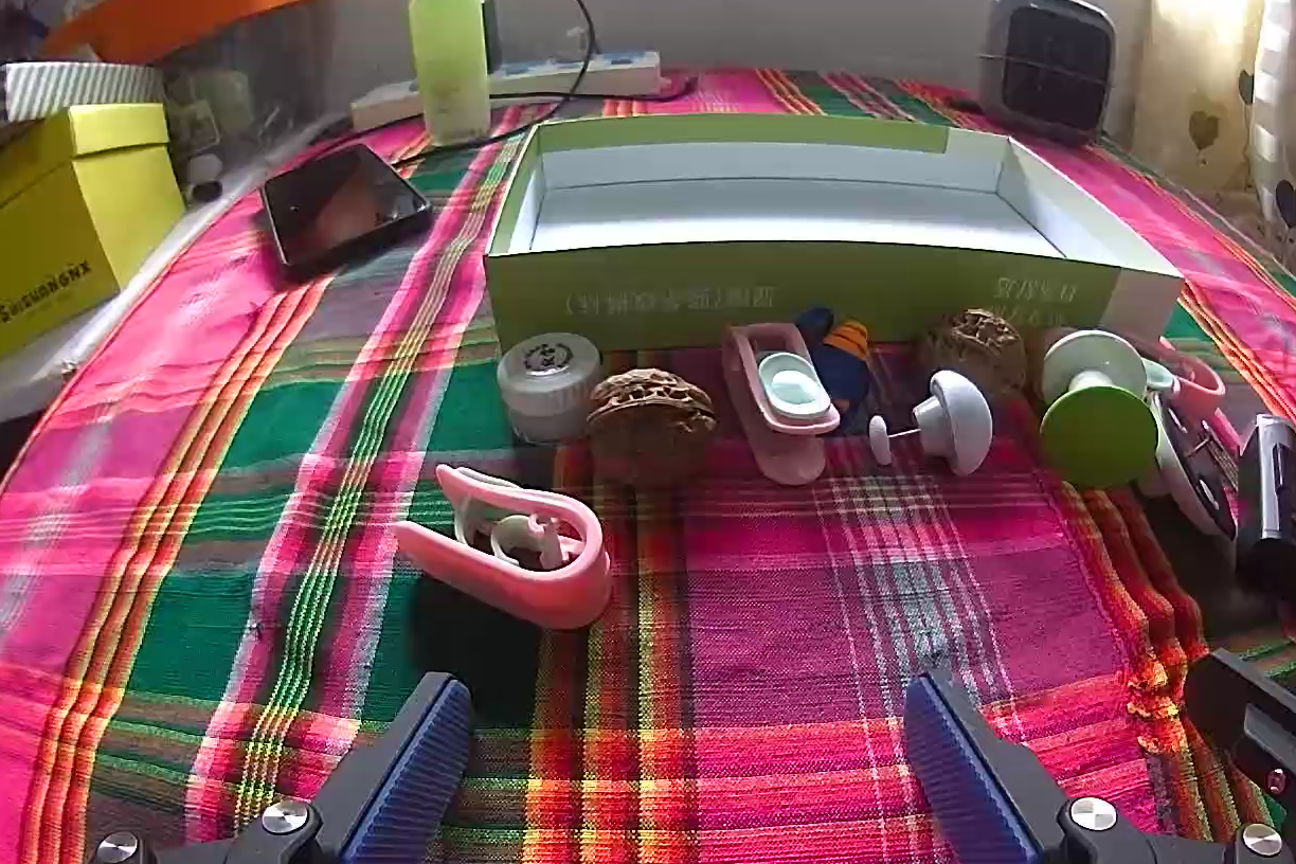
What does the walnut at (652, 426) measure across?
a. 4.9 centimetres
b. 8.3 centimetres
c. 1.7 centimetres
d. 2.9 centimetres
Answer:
d. 2.9 centimetres
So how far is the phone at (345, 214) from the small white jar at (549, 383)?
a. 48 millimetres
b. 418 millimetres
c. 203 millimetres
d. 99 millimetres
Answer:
c. 203 millimetres
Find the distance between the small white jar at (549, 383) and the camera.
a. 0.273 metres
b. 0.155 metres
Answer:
b. 0.155 metres
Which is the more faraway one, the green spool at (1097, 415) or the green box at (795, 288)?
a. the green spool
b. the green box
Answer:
b. the green box
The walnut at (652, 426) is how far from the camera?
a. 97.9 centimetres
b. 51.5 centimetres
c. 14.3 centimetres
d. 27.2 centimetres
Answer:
c. 14.3 centimetres
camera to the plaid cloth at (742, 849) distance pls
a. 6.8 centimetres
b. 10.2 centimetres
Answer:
b. 10.2 centimetres
